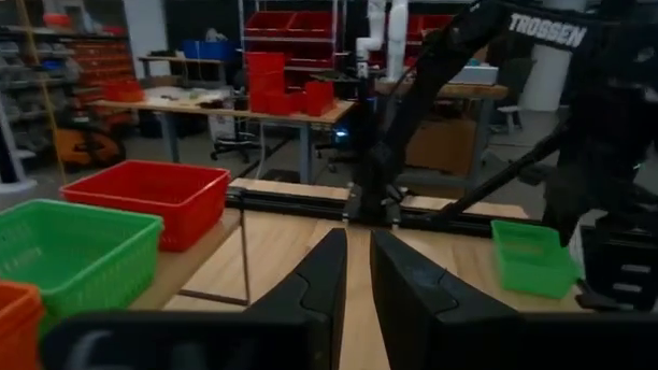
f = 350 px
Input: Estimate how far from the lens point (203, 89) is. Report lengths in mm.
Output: It's 3077 mm away.
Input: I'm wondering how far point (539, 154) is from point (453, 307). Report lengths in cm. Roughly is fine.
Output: ~75 cm
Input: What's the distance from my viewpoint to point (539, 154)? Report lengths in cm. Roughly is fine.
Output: 69 cm.
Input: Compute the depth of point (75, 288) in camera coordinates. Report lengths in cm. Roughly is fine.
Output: Around 23 cm.
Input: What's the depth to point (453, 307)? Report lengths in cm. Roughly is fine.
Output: Roughly 6 cm from the viewpoint.
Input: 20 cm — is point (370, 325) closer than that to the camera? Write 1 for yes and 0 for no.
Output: 0
